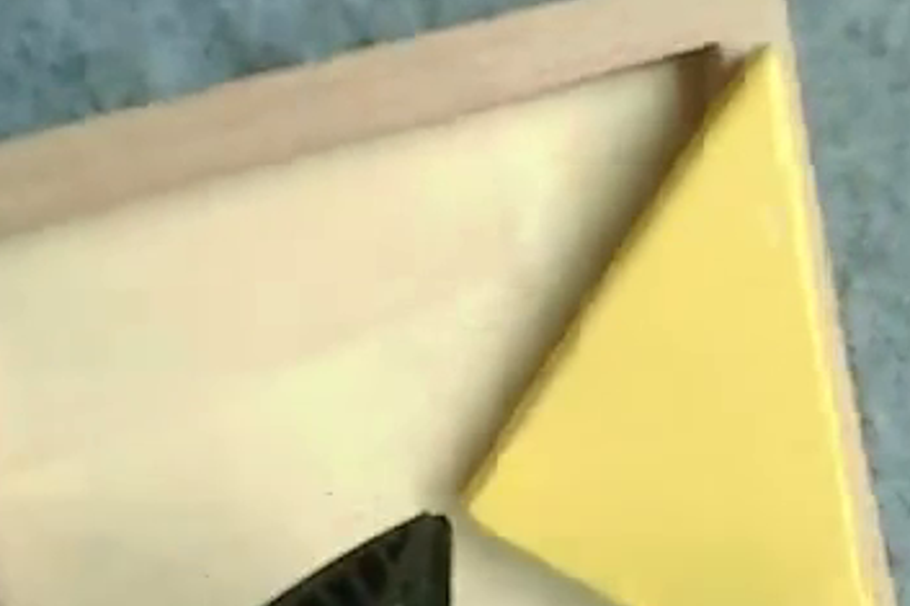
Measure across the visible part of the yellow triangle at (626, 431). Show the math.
Physical size ≈ 4.6 cm
Edge pixels: (493, 451), (839, 400)
Apparent size = √((839 − 493)² + (451 − 400)²) = 350 px
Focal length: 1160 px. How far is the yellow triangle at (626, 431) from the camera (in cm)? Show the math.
Distance = focal length × physical size / apparent size = 1160 × 4.6 / 350 = 15.2 cm
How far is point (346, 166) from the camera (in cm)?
14.5
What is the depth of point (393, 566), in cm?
11.4
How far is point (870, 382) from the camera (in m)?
0.167
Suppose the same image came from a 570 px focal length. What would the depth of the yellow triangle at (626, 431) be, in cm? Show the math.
Distance = focal length × physical size / apparent size = 570 × 4.6 / 350 = 7.5 cm
